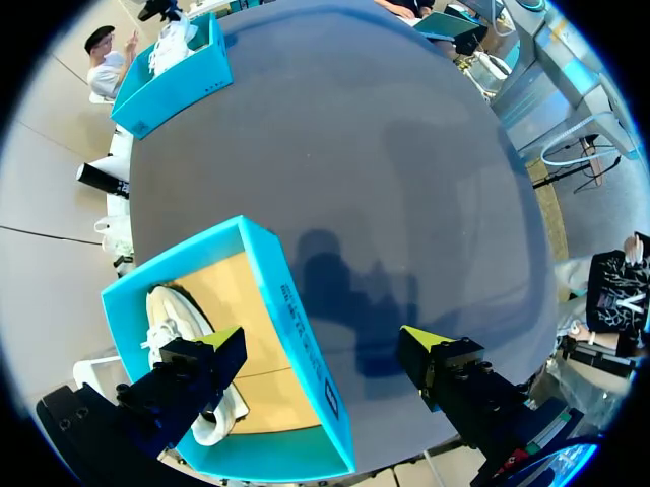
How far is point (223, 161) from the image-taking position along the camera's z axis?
1.163 ft

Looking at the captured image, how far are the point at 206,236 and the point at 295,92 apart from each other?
14.34 inches

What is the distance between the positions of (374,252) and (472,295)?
8.61 inches

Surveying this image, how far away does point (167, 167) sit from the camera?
1.172 feet

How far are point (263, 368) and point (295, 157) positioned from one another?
0.373 meters

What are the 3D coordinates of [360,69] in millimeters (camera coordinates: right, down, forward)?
(87, -424, 372)

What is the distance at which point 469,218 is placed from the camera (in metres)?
0.340

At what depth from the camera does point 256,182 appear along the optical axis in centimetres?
35.0

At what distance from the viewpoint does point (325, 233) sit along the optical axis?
0.341 meters

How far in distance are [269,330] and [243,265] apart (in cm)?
11.5

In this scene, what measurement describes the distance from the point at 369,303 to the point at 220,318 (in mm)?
252

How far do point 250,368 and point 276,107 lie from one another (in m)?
0.504

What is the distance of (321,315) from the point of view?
1.083 feet

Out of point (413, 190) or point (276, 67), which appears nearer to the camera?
point (413, 190)

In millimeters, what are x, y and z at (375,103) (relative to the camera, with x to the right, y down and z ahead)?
(107, -298, 362)

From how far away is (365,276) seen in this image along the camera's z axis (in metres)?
0.334

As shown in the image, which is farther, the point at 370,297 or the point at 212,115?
the point at 212,115

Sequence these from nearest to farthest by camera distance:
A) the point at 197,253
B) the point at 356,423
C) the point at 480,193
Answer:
the point at 197,253
the point at 356,423
the point at 480,193

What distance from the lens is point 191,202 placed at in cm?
34.9

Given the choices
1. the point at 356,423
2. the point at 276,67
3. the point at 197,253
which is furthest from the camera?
the point at 276,67

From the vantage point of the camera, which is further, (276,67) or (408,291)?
(276,67)

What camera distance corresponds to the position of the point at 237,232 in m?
0.228

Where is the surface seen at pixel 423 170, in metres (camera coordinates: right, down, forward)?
(0.184, -0.143, 0.349)
